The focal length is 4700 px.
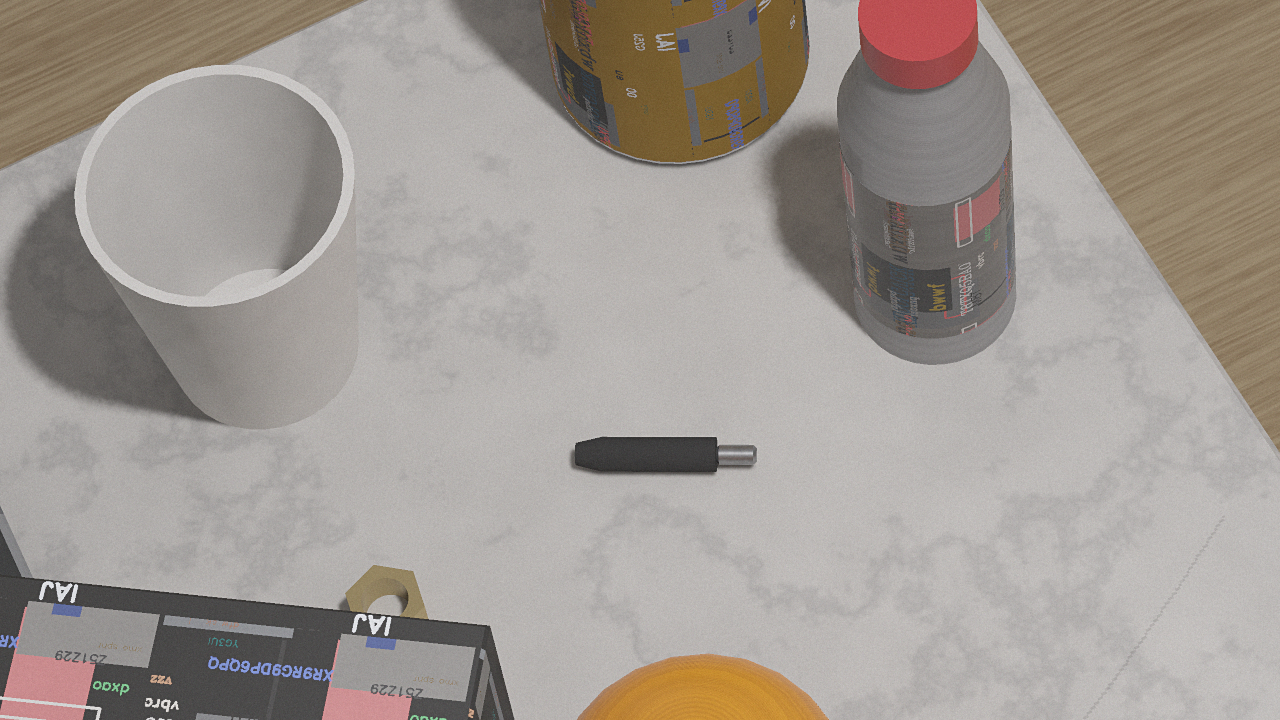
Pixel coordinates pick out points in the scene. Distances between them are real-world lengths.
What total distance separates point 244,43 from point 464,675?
3.894 ft

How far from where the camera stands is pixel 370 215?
1333 millimetres

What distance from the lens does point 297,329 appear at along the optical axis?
1250 mm

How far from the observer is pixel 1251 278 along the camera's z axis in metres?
1.988

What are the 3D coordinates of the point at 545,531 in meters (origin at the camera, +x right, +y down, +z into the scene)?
(-0.026, 0.047, 1.279)

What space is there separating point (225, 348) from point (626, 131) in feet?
0.464

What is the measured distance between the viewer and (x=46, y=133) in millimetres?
2076

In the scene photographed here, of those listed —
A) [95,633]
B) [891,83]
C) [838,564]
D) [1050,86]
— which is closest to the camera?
[95,633]

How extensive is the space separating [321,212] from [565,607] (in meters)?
0.128

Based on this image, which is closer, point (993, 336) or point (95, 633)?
point (95, 633)

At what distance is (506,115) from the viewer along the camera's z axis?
1345 mm

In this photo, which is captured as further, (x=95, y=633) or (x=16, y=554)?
(x=16, y=554)

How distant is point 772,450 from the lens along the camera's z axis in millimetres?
1285

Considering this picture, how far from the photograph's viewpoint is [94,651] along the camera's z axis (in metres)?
0.939

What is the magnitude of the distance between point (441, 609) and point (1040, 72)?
2.729 feet

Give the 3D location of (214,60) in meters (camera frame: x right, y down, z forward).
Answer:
(-0.189, -0.133, 2.087)

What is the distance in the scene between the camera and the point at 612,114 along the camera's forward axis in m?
1.313

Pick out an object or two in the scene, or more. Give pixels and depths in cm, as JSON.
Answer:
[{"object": "bottle", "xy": [928, 181], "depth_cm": 120.9}, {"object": "cup", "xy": [229, 224], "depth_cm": 130.5}]
